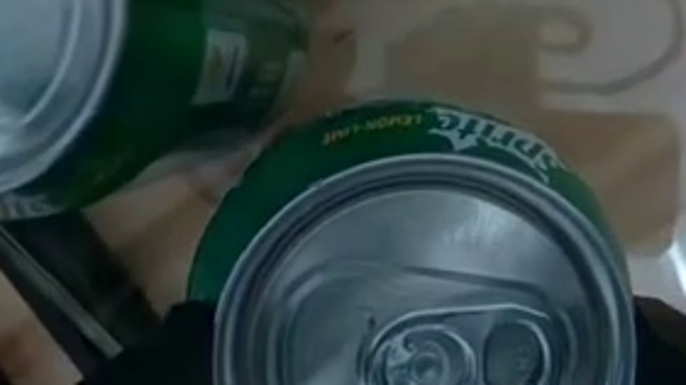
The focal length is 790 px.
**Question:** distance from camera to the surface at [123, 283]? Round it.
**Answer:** about 24 cm

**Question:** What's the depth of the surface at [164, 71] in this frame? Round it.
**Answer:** about 11 cm

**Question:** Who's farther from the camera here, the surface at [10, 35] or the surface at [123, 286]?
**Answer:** the surface at [123, 286]

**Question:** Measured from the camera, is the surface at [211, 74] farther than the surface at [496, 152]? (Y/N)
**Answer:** Y

